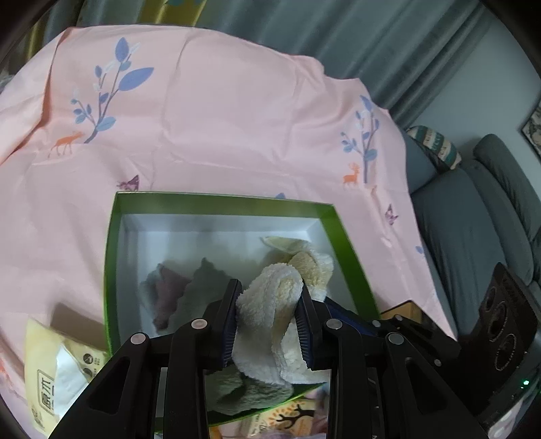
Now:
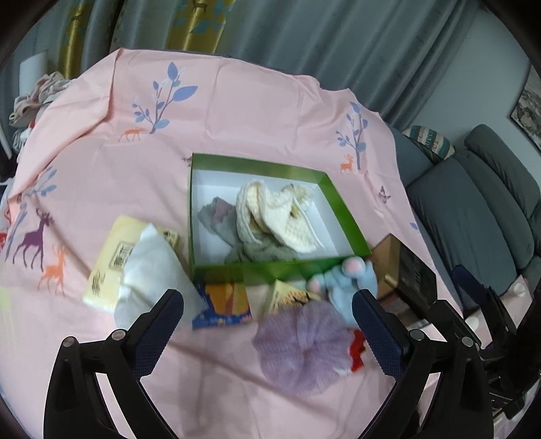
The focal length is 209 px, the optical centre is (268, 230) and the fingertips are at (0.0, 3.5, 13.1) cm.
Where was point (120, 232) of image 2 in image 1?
[34, 353]
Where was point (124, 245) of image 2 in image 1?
[44, 377]
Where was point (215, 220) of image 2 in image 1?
[160, 313]
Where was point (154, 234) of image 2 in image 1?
[70, 363]
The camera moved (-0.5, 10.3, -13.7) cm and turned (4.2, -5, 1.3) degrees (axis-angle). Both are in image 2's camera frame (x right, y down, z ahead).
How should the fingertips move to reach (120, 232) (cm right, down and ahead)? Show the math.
Match in image 1: (34, 353)
Lens distortion: too large to triangulate
Estimated depth ≈ 20.1 cm
Right of the camera ≈ -17.5 cm
Down from the camera ≈ 0.2 cm
From the fingertips = (right, down, depth) - fingertips = (-17.5, 0.2, 20.1) - (0.0, 3.5, 13.1) = (-17.5, -3.3, 7.0) cm
Between the fingers? no
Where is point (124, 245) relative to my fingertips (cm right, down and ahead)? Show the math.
Match in image 1: (44, 377)
Lens distortion: too large to triangulate
Estimated depth ≈ 19.3 cm
Right of the camera ≈ -16.0 cm
Down from the camera ≈ 1.6 cm
From the fingertips = (right, down, depth) - fingertips = (-16.0, 1.6, 19.3) - (0.0, 3.5, 13.1) = (-16.0, -1.9, 6.2) cm
Between the fingers? no
